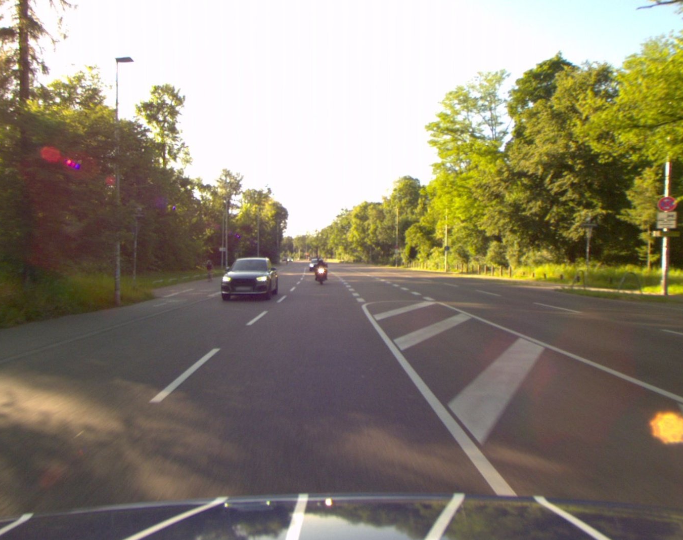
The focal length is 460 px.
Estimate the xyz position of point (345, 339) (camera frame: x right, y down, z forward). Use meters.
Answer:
(0.03, 1.44, 9.65)

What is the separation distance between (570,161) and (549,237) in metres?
6.00

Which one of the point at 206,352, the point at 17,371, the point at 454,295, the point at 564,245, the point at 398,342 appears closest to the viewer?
the point at 17,371

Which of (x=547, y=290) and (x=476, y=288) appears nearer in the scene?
(x=547, y=290)

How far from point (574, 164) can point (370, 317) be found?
31.9 metres

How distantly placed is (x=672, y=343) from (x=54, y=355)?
1126 cm

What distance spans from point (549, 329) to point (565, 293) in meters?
10.7

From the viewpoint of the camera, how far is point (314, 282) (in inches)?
1203

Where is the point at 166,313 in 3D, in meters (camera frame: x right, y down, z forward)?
(-5.58, 1.35, 14.09)

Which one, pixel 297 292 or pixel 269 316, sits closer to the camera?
pixel 269 316

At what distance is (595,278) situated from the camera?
28371 mm

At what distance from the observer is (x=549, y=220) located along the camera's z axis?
125ft

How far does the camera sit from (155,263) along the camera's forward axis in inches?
1619

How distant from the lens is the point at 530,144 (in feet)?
133

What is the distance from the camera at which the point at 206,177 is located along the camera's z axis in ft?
238

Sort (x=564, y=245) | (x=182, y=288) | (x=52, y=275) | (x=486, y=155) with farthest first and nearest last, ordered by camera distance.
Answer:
(x=486, y=155), (x=564, y=245), (x=182, y=288), (x=52, y=275)

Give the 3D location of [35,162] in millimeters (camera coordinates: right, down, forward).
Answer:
(-7654, -2678, 10808)

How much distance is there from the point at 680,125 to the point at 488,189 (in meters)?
25.3

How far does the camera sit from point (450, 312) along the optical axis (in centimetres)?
1401

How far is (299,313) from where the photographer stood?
14187 millimetres

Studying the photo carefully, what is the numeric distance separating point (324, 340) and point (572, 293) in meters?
14.1

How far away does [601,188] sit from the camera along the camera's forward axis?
37.8m

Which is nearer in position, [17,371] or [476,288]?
[17,371]
